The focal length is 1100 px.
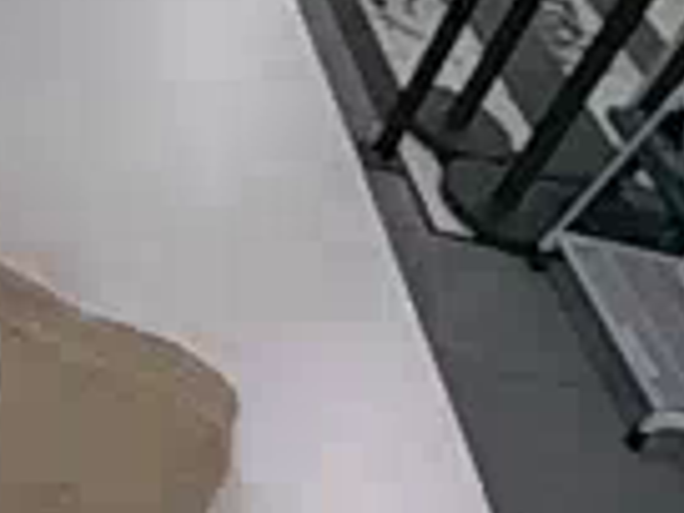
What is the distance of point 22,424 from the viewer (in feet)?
1.305

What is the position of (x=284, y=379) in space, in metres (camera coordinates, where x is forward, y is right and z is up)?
(0.555, -0.029, -0.064)

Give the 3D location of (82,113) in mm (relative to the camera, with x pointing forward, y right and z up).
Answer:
(659, -153, 83)

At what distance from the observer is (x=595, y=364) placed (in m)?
2.268

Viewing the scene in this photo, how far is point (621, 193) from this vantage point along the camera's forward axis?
9.372 feet

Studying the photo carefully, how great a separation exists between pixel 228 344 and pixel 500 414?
58.81 inches

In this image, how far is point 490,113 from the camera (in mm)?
2902

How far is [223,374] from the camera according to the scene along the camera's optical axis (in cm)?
53.9

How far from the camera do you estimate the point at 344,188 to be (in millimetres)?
719

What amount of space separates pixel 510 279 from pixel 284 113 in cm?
168.6

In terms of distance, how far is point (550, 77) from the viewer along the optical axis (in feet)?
10.952

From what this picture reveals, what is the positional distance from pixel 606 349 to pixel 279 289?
1781 mm

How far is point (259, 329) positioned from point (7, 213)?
141mm

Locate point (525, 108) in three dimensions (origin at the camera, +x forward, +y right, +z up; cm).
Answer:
(307.7, 51.0, 40.6)

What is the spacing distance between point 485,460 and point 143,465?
4.961 ft

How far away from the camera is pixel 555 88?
10.752ft

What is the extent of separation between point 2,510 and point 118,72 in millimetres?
400

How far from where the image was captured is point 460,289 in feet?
7.407
